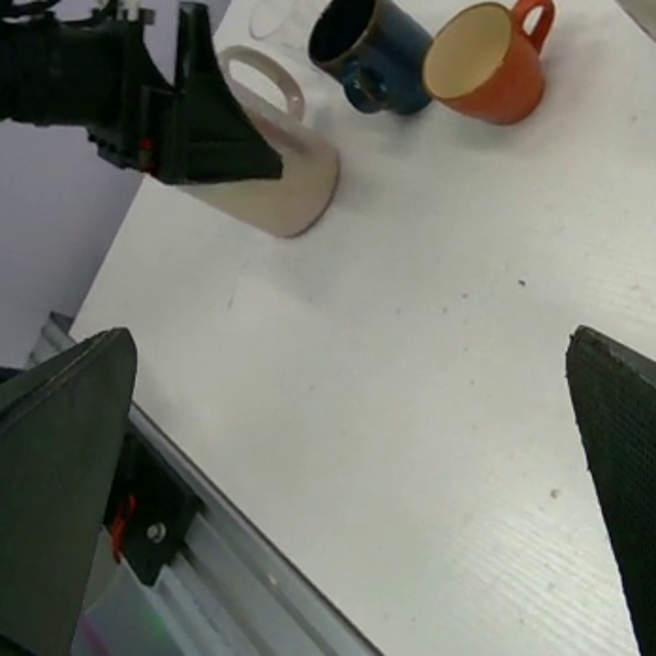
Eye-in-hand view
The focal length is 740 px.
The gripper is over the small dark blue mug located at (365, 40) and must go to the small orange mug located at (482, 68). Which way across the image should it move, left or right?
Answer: Right
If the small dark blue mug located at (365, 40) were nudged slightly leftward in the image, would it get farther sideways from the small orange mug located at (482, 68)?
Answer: Yes
